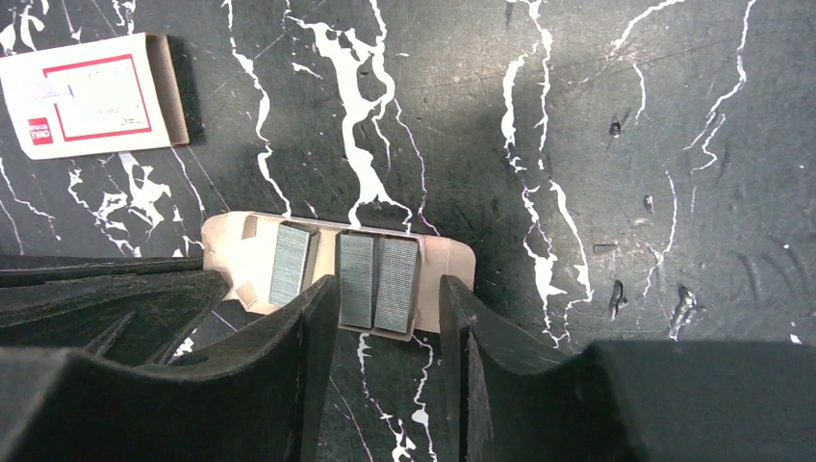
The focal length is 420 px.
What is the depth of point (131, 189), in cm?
17.3
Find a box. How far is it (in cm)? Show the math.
Pixel: (91, 91)
Endpoints: (83, 44), (101, 152)
Apparent size = √((101 - 83)² + (152 - 44)²) = 109 px
True size ≈ 3.8 cm
Distance from the camera = focal length × true size / apparent size = 420 × 3.8 / 109 = 14.6 cm
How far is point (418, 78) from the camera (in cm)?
13.7
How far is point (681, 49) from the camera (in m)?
0.119
